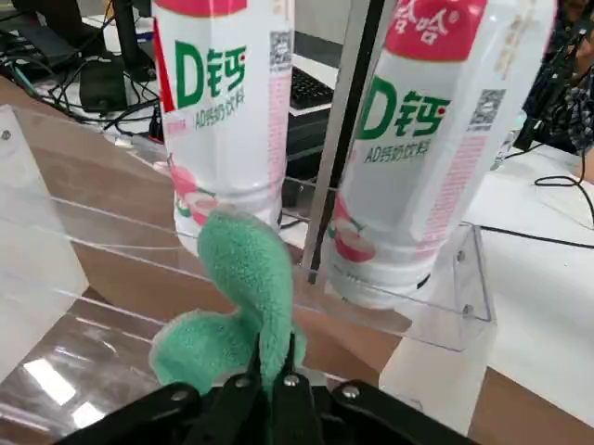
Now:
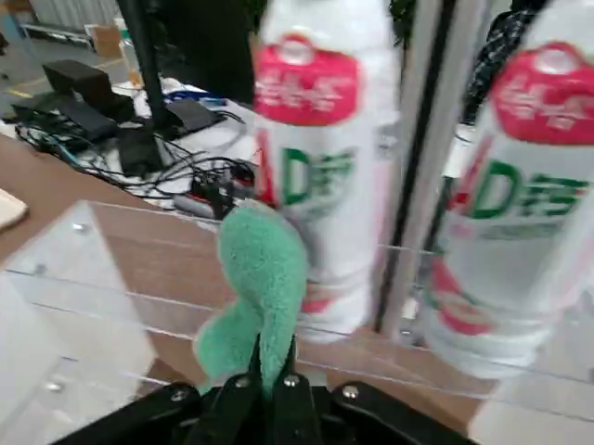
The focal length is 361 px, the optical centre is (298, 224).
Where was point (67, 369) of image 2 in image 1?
out of view
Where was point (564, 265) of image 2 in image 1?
[433, 190]
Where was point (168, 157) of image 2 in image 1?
[134, 97]
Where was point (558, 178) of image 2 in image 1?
[425, 96]
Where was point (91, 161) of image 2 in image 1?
[50, 91]
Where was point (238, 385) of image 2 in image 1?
on the gripper
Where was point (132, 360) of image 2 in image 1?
[60, 282]
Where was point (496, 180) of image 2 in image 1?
[377, 98]
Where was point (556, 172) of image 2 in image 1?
[424, 90]
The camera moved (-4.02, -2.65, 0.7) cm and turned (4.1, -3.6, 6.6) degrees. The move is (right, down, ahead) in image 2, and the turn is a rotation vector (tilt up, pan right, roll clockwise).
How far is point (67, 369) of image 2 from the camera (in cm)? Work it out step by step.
In image 1: out of view, so can't triangulate
Depth by eye ~ 27.2 cm
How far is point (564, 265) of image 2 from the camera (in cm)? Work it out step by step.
In image 1: (433, 190)
Lens distortion: small
Without the rotation = (433, 190) rotated by (-4.1, 3.6, -6.6) degrees = (455, 198)
Shift in x = 455 - 564 = -109 px
Pixels from centre = 455 - 298 = 157 px
Depth = (focal length * move right - pixels from centre * move ahead) / shift = (361 * (-4.02) - 157 * 0.7) / (-109) = (-1451.22 - 109.9) / (-109) = -1561.12 / (-109) = 14.3 cm
